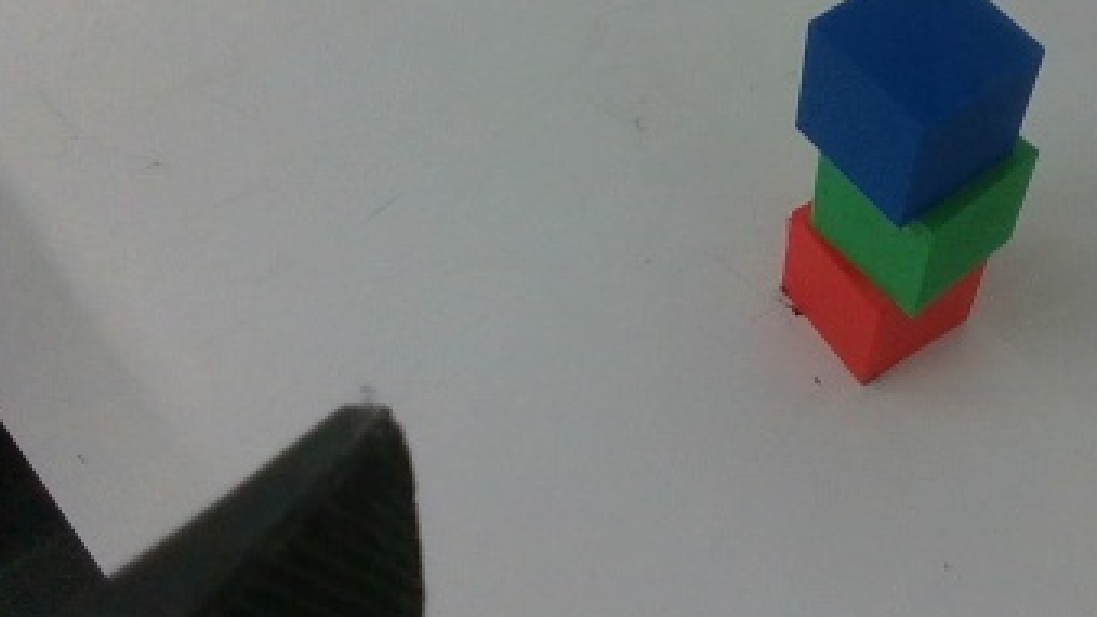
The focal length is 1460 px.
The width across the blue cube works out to 2.7 inches.
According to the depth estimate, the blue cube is 16.6 inches from the camera.
